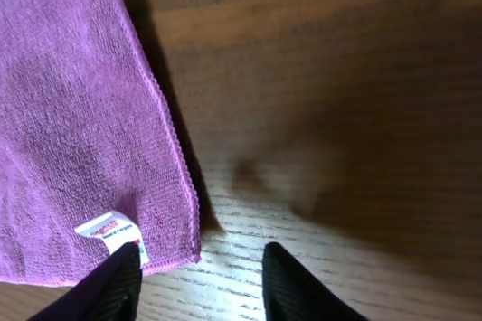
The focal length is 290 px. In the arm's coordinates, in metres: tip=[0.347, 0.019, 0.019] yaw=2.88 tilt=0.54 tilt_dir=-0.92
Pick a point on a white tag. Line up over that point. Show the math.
White tag: at (112, 227)
Spot straight below the gripper: (231, 232)
Offset right in the image ~ -0.055 m
Offset up in the image ~ -0.003 m
Image right, in the arm's axes = (cos(yaw), sin(yaw)) = (cos(2.88), sin(2.88)) = (-0.966, 0.259)
Image up, in the arm's axes = (-sin(yaw), cos(yaw)) = (-0.259, -0.966)
Move = offset right * image right + offset up * image up = -0.055 * (-0.966, 0.259) + (-0.003) * (-0.259, -0.966) = (0.054, -0.011) m
Target = tip + move = (0.347, 0.019) + (0.054, -0.011) = (0.401, 0.008) m
Length of the move = sqrt(0.054**2 + (-0.011)**2) = 0.055 m
Lined up before moving (within 0.02 m)? 0.055 >= 0.02, so no
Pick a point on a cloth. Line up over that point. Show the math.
Cloth: at (45, 146)
Spot straight below the gripper: (231, 232)
Offset right in the image ~ -0.088 m
Offset up in the image ~ 0.034 m
Image right, in the arm's axes = (cos(yaw), sin(yaw)) = (cos(2.88), sin(2.88)) = (-0.966, 0.259)
Image up, in the arm's axes = (-sin(yaw), cos(yaw)) = (-0.259, -0.966)
Move = offset right * image right + offset up * image up = -0.088 * (-0.966, 0.259) + 0.034 * (-0.259, -0.966) = (0.076, -0.056) m
Target = tip + move = (0.347, 0.019) + (0.076, -0.056) = (0.423, -0.037) m
Length of the move = sqrt(0.076**2 + (-0.056)**2) = 0.094 m
Lined up before moving (within 0.02 m)? 0.094 >= 0.02, so no
